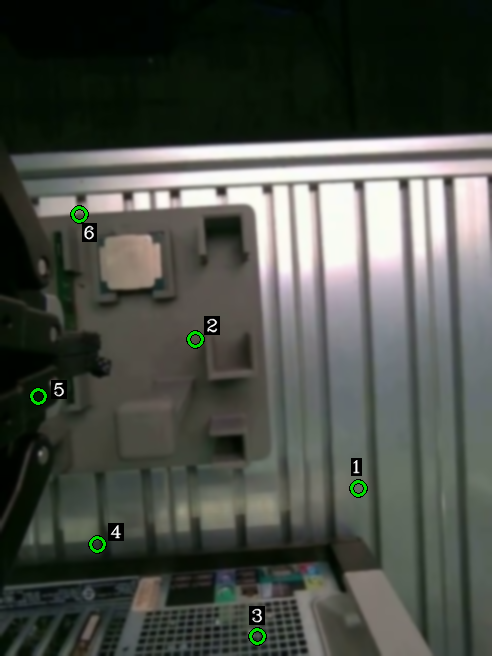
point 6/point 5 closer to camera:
point 5
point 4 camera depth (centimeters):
35.1
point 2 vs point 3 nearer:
point 3
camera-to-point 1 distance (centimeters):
35.7
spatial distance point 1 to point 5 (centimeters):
32.1
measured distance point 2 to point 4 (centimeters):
19.9
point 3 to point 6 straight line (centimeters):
34.0
